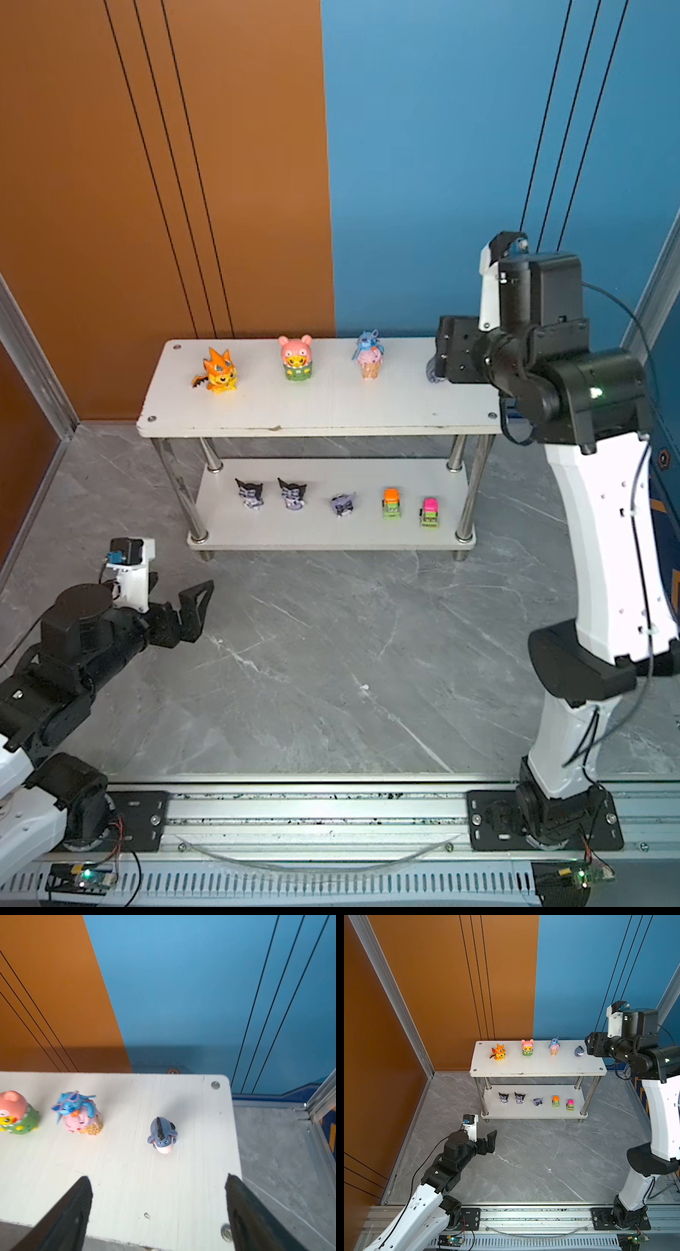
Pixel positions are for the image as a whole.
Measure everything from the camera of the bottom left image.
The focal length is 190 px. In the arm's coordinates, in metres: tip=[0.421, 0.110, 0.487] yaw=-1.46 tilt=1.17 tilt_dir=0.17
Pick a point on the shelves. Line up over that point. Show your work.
Shelves: pixel (12, 1177)
Where the gripper would land: (174, 1218)
Gap right in the picture ≈ -0.199 m
Gap up in the picture ≈ 0.039 m
Picture right, in the arm's axes = (cos(yaw), sin(yaw)) = (cos(-1.46), sin(-1.46)) = (0.111, -0.994)
Picture up, in the arm's axes = (-sin(yaw), cos(yaw)) = (0.994, 0.111)
Move = gap right * picture right + gap up * picture up = -0.199 * (0.111, -0.994) + 0.039 * (0.994, 0.111) = (0.017, 0.202) m
Target = tip + move = (0.421, 0.110) + (0.017, 0.202) = (0.438, 0.312) m
Length of the move = sqrt(0.017^2 + 0.202^2) = 0.203 m
Lined up already (within 0.02 m)? 0.203 >= 0.02, so no
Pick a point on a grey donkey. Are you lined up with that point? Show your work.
Grey donkey: pixel (163, 1134)
Where the gripper would land: (174, 1218)
Gap right in the picture ≈ -0.007 m
Gap up in the picture ≈ 0.064 m
Picture right, in the arm's axes = (cos(yaw), sin(yaw)) = (cos(-1.46), sin(-1.46)) = (0.111, -0.994)
Picture up, in the arm's axes = (-sin(yaw), cos(yaw)) = (0.994, 0.111)
Move = gap right * picture right + gap up * picture up = -0.007 * (0.111, -0.994) + 0.064 * (0.994, 0.111) = (0.063, 0.014) m
Target = tip + move = (0.421, 0.110) + (0.063, 0.014) = (0.484, 0.124) m
Length of the move = sqrt(0.063^2 + 0.014^2) = 0.065 m
Lined up (within 0.02 m)? 0.065 >= 0.02, so no
